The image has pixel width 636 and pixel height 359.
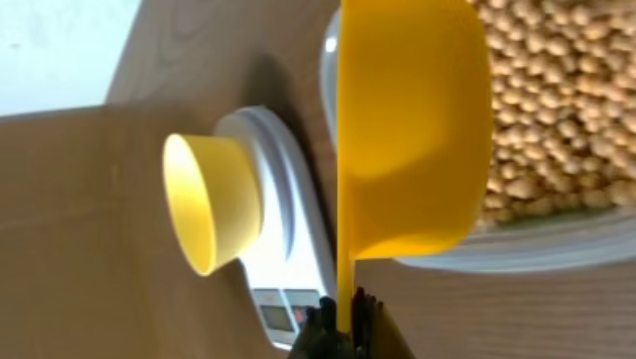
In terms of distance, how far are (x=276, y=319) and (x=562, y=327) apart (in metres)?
0.300

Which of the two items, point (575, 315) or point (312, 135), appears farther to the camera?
point (312, 135)

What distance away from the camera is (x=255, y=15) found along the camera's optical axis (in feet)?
1.503

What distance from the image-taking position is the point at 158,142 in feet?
2.695

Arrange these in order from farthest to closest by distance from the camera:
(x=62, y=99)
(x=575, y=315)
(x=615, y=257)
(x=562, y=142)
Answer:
(x=62, y=99)
(x=575, y=315)
(x=562, y=142)
(x=615, y=257)

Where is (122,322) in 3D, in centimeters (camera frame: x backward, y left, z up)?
(-113.0, 41.1, -30.0)

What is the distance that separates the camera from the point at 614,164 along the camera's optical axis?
157 mm

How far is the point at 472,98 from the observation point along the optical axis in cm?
9.6

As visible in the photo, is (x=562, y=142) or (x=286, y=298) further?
(x=286, y=298)

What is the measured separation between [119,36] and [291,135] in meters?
0.569

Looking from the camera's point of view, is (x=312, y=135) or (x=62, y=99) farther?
(x=62, y=99)

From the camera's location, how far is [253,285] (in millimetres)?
519

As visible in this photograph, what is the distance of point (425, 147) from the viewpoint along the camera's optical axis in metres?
0.095

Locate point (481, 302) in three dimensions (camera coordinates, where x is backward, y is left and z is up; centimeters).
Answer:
(-29.0, -9.0, -6.8)

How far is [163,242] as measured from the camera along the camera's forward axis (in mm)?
913

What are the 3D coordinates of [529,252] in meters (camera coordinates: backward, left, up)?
(-0.165, -0.067, -0.023)

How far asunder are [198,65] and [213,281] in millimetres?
287

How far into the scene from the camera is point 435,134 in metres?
0.095

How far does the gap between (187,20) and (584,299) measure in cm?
52.3

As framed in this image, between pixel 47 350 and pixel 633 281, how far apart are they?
1.112 metres

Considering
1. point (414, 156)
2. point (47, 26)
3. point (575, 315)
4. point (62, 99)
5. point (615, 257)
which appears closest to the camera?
point (414, 156)

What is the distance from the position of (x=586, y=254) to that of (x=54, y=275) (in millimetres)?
1132

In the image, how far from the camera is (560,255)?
15.7cm
